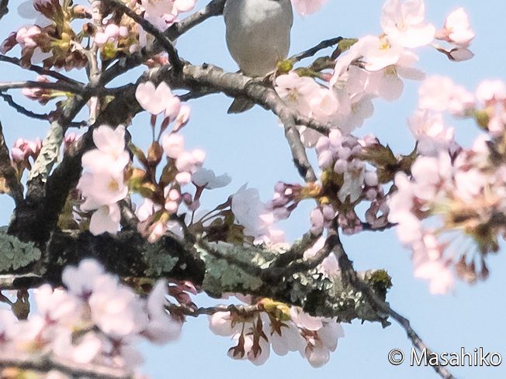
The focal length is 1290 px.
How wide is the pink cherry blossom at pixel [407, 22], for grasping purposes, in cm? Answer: About 3.4 cm, judging by the image.
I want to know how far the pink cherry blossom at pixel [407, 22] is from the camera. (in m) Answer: Maybe 0.723 m.
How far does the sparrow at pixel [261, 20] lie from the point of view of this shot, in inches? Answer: I'd say 39.6 in.
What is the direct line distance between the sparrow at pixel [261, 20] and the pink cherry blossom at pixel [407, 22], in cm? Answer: It's about 30.4 cm.
